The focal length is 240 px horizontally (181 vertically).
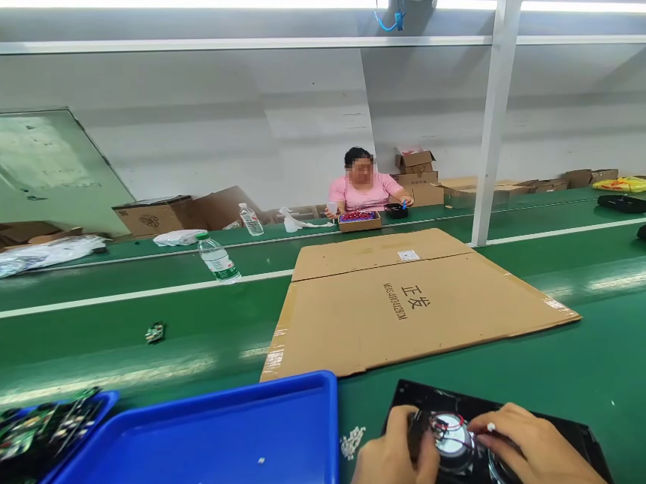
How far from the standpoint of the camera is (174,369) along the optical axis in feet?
1.89

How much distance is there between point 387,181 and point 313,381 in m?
1.46

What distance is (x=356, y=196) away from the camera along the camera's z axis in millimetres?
1552

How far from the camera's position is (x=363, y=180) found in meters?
1.45

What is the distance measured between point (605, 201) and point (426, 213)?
3.183 feet

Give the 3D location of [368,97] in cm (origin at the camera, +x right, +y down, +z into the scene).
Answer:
(43.6, -183.0, 217.3)

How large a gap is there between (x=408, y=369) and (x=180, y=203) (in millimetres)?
3764

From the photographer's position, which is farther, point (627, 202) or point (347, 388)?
point (627, 202)

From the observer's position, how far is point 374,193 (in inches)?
60.25

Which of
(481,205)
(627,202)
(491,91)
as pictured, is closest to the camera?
(491,91)

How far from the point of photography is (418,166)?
8.930 feet

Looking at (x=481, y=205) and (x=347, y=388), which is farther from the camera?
(x=481, y=205)

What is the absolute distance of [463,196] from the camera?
1.27 meters

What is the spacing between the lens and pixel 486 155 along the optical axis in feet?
1.94

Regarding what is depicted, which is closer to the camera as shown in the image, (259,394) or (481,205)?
(259,394)

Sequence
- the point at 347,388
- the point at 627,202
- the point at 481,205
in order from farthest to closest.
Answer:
the point at 627,202 → the point at 481,205 → the point at 347,388

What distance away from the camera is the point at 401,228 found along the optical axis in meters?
1.19

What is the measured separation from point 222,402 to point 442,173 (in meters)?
3.27

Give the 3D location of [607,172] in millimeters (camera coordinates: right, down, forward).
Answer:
(4165, -1380, 2492)

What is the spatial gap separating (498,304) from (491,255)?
0.31m

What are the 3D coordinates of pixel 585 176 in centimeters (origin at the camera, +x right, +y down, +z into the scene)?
(389.2, -131.0, 261.7)

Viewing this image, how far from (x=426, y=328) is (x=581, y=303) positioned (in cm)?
37.9

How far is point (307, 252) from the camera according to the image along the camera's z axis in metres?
0.98
